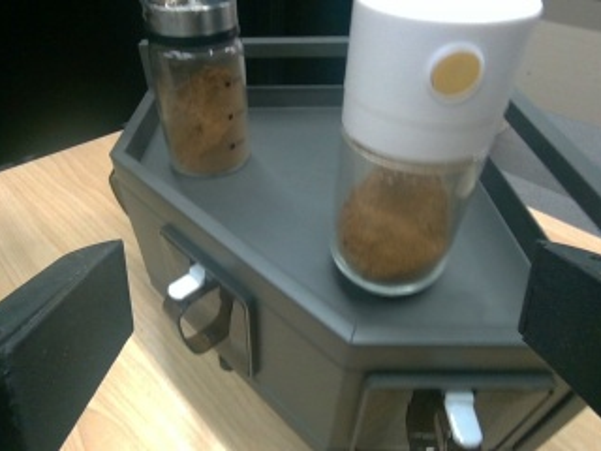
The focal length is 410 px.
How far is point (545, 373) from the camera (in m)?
0.164
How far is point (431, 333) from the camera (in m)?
0.155
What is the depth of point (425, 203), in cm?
16.0
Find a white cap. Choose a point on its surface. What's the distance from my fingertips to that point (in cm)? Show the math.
Where the fingertips would meet: pixel (320, 249), depth ≈ 11.2 cm
White cap: pixel (434, 51), depth ≈ 12.2 cm
Ahead = object depth - fingertip depth = 12.2 - 11.2 = 1.0 cm
Right of the fingertips ≈ 3.5 cm
Down from the fingertips ≈ -5.9 cm
Straight-line distance = √(ahead² + right² + down²) = √(1.0² + 3.5² + (-5.9)²) = 6.9 cm
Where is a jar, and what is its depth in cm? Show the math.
Location: (196, 59)
Edge pixels: (154, 90), (244, 80)
Span in the image = √((244 - 154)² + (90 - 80)²) = 91 px
Physical span ≈ 5.5 cm
Distance = focal length × physical span / span in the image = 410 × 5.5 / 91 = 24.8 cm
